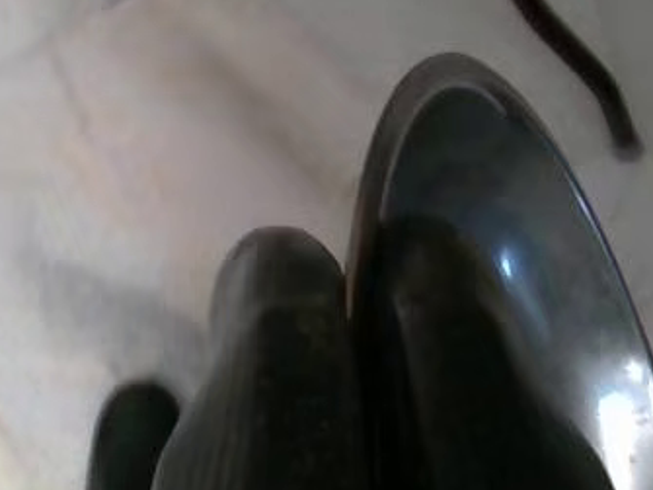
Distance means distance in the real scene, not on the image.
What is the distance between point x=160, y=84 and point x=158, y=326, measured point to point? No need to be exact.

0.20 m

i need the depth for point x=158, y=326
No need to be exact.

0.64 m

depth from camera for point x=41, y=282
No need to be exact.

0.62 m

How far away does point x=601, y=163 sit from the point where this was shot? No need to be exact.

0.80 m

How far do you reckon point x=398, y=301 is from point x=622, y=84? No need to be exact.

0.81 m

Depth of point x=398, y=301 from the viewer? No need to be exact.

0.08 m

